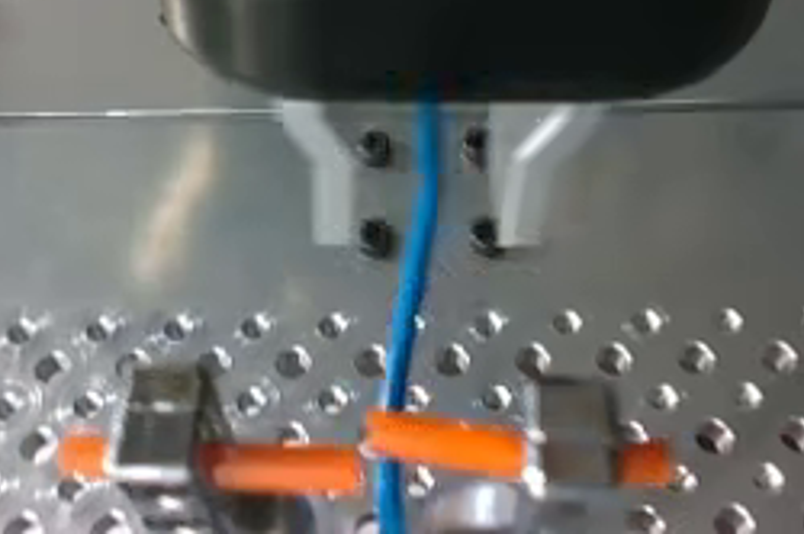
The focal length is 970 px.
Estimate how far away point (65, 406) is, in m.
0.24
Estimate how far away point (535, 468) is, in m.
0.06
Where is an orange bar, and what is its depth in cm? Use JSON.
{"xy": [477, 448], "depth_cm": 6.7}
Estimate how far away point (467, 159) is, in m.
0.28
